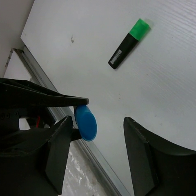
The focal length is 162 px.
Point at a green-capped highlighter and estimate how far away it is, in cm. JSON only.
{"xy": [128, 43], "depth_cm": 30.8}
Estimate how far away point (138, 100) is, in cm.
30.6
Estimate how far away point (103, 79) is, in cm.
36.1
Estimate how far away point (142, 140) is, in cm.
8.7
